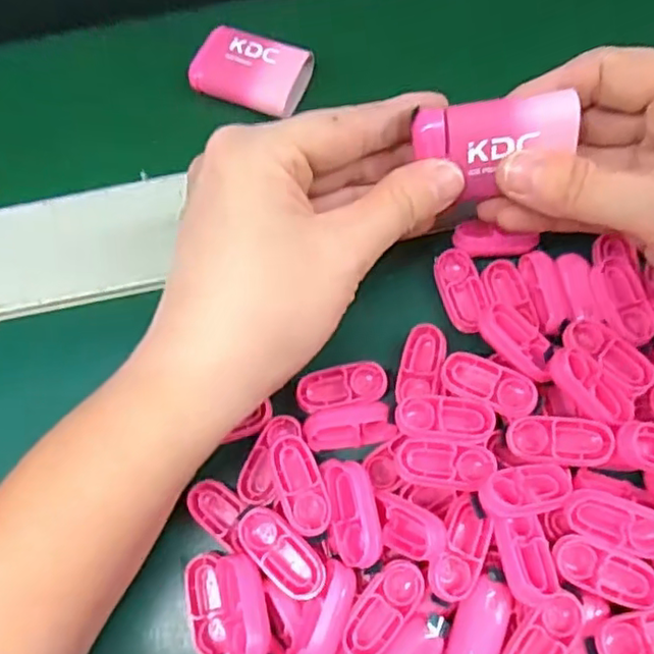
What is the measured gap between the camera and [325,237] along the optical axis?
192 mm

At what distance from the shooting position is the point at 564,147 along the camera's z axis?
0.692ft

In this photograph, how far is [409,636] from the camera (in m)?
0.20

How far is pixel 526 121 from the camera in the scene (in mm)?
208

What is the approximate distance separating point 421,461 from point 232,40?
206 mm

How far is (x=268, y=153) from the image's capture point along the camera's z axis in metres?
0.19

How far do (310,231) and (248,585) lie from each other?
0.12m

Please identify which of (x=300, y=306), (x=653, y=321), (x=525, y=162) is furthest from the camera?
(x=653, y=321)

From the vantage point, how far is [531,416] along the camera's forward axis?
0.23 metres

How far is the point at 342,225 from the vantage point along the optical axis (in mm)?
197

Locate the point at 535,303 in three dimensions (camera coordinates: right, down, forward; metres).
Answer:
(0.080, -0.009, 0.248)

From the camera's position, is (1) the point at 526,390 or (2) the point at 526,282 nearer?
(1) the point at 526,390

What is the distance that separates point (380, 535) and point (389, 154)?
131mm

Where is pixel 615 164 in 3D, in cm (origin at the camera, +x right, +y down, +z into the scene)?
(10.4, -5.8, 23.1)

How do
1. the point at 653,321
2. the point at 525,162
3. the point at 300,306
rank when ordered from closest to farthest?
the point at 300,306, the point at 525,162, the point at 653,321

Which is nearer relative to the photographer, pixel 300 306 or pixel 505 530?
pixel 300 306

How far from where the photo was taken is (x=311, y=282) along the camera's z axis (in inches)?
7.42

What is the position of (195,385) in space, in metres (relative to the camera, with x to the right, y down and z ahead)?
(-0.036, 0.016, 0.176)

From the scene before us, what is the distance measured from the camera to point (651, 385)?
0.749ft

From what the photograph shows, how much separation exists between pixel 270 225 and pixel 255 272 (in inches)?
0.58

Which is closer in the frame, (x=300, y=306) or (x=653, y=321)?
(x=300, y=306)

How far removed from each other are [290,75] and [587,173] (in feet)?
0.49

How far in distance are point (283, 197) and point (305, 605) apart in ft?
0.43
